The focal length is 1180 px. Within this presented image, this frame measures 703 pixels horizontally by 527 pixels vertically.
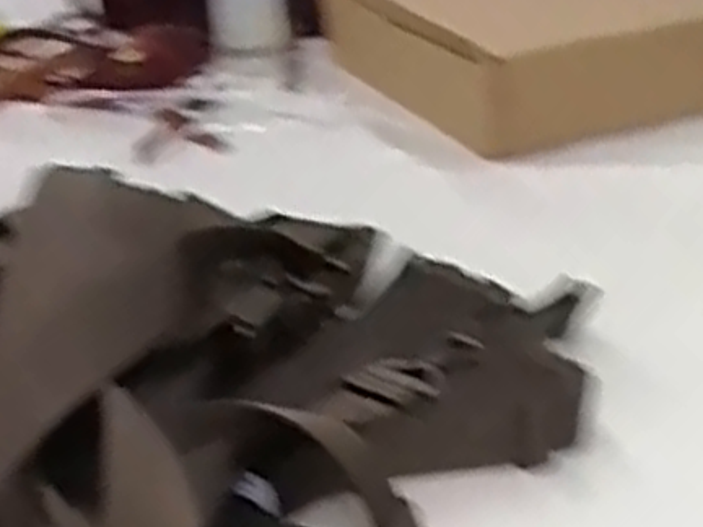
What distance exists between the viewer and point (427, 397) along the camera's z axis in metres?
0.553

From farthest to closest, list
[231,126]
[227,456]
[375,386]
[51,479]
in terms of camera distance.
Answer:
[231,126] > [375,386] > [227,456] > [51,479]

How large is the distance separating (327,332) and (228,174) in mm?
341

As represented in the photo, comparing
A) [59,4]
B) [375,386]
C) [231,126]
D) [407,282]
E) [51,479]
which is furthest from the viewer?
[59,4]

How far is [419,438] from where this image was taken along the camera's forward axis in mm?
553

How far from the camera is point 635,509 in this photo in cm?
55.6

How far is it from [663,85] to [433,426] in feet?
1.524

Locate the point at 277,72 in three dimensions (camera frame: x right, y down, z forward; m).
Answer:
(-0.072, -0.184, 1.149)

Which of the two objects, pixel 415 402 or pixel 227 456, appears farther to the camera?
pixel 415 402

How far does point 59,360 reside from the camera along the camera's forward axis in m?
0.474

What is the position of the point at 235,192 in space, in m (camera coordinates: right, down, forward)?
(-0.091, -0.055, 0.924)

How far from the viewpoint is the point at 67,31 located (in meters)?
1.273

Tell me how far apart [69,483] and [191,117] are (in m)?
0.617

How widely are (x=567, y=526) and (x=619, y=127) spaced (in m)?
0.453

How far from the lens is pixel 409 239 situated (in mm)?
800

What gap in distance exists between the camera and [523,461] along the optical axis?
1.870 feet

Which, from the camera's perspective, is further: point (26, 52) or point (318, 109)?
point (26, 52)

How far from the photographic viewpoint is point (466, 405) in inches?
22.28

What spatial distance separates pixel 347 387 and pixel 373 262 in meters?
0.156

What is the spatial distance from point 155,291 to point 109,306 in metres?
0.022

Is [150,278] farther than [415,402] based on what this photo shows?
No

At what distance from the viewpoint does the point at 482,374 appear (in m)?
0.574

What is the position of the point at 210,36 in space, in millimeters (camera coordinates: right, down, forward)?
(-136, -218, 1143)
